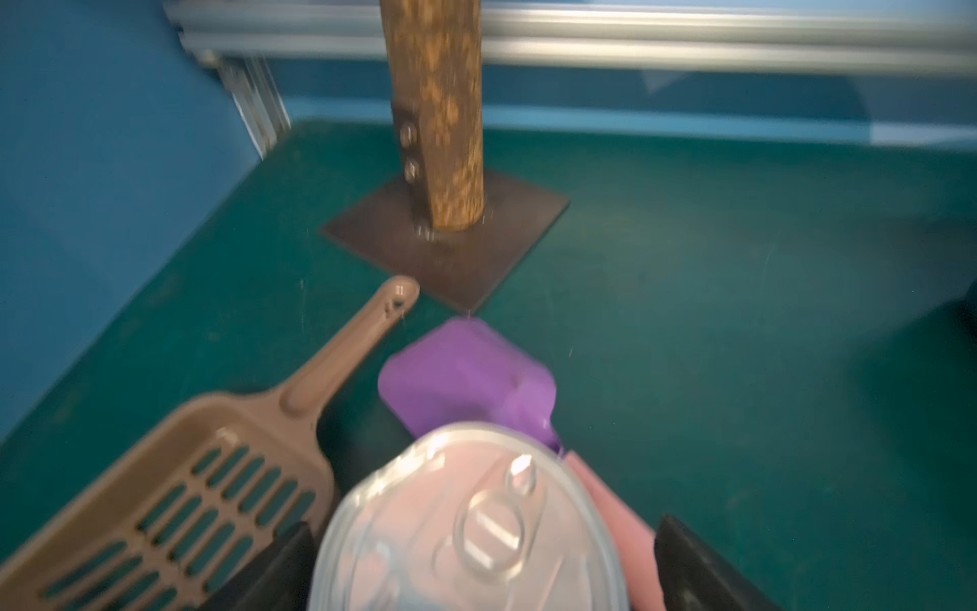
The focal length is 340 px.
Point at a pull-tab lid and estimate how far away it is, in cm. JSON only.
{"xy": [470, 529], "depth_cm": 8.8}
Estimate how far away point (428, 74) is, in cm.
17.4
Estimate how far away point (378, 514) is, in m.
0.086
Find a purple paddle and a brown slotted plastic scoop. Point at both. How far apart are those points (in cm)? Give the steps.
Purple paddle: pixel (464, 380), depth ≈ 15.9 cm
Brown slotted plastic scoop: pixel (173, 502), depth ≈ 14.5 cm
Difference across the image ≈ 13.2 cm
Depth difference = 15.9 − 14.5 = 1.4 cm
Distance = √(difference across the image² + depth difference²) = √(13.2² + 1.4²) = 13.3 cm
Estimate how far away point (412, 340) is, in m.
0.196
